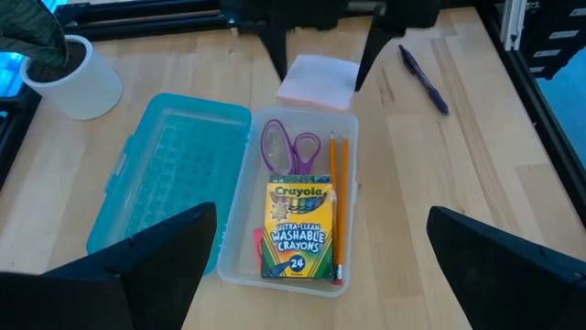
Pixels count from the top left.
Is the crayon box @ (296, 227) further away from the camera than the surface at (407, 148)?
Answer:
No
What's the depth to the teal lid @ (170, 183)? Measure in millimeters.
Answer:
365 millimeters
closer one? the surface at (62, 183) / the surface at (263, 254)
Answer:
The surface at (263, 254)
